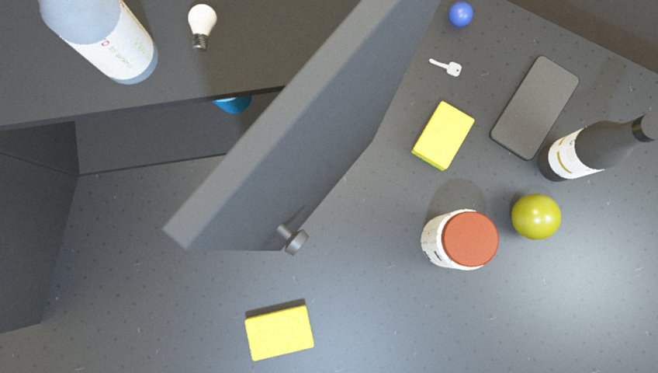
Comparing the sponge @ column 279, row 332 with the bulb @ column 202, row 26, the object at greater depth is the sponge.
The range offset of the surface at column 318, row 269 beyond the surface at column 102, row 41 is 35 centimeters.
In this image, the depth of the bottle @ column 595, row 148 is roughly 63 centimeters.
